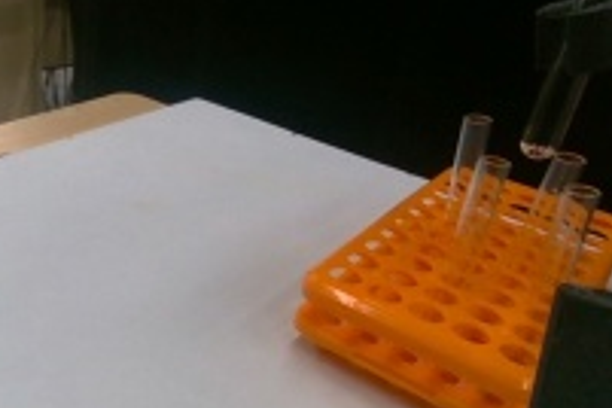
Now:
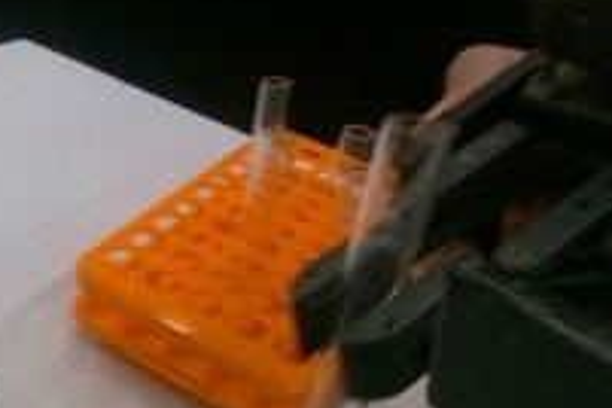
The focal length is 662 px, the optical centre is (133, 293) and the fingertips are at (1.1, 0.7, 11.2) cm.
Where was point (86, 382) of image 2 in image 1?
[310, 386]
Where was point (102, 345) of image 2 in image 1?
[323, 353]
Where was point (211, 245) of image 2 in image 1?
[423, 262]
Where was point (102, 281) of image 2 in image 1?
[328, 293]
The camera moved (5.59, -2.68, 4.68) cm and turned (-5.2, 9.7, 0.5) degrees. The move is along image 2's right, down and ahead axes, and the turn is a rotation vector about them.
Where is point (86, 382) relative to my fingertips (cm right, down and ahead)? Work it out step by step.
Same point in image 1: (310, 386)
Lens distortion: small
Without the rotation = (310, 386) rotated by (5.2, -9.7, -0.5) degrees = (194, 322)
Parallax in x = 194 - 86 = 108 px
Pixels from centre = 194 - 133 = 61 px
Depth = (focal length × move right - pixels from centre × move ahead) / parallax = (662 × 5.59 - 61 × 4.68) / 108 = (3700.58 - 285.48) / 108 = 3415.1 / 108 = 31.6 cm
Right of the camera = (x - centre x) × depth / focal length = (86 - 133) × 31.6 / 662 = -2.2 cm
Down from the camera = (y - centre y) × depth / focal length = (382 - 293) × 31.6 / 662 = 4.2 cm
Offset = (right, down, depth) - fingertips = (-2.2, 4.2, 31.6) - (1.1, 0.7, 11.2) = (-3.3, 3.5, 20.4) cm
Between the fingers? no
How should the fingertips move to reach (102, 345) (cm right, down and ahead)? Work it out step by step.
Same point in image 1: (323, 353)
Lens distortion: small
Without the rotation = (323, 353) rotated by (5.2, -9.7, -0.5) degrees = (206, 291)
Parallax in x = 206 - 102 = 104 px
Pixels from centre = 206 - 133 = 73 px
Depth = (focal length × move right - pixels from centre × move ahead) / parallax = (662 × 5.59 - 73 × 4.68) / 104 = (3700.58 - 341.64) / 104 = 3358.94 / 104 = 32.3 cm
Right of the camera = (x - centre x) × depth / focal length = (102 - 133) × 32.3 / 662 = -1.5 cm
Down from the camera = (y - centre y) × depth / focal length = (345 - 293) × 32.3 / 662 = 2.5 cm
Offset = (right, down, depth) - fingertips = (-1.5, 2.5, 32.3) - (1.1, 0.7, 11.2) = (-2.6, 1.8, 21.1) cm
Between the fingers? no
